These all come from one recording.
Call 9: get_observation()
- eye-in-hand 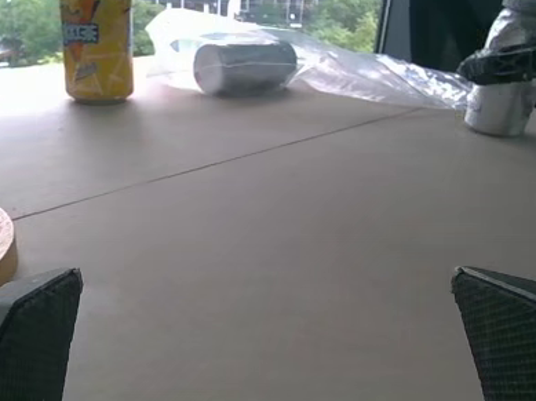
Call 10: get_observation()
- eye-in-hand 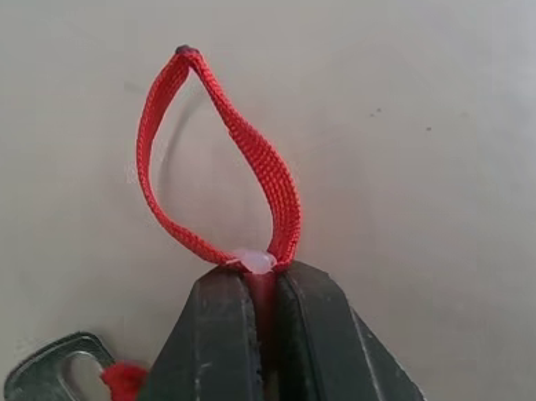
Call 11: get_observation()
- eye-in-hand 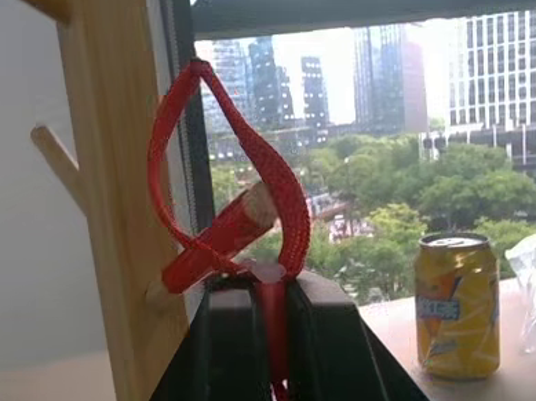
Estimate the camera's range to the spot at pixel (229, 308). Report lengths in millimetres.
79
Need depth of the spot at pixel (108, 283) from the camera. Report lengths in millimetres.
154
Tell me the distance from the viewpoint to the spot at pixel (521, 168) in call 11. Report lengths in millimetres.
995
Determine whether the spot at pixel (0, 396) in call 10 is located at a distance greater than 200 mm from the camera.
no
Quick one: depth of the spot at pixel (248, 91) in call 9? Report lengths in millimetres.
601
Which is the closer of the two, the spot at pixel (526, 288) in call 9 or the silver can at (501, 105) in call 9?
spot at pixel (526, 288) in call 9
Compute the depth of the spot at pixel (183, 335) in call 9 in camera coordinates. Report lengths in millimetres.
191
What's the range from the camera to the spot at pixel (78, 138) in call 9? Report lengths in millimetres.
410
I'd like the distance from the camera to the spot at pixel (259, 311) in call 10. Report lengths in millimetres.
85
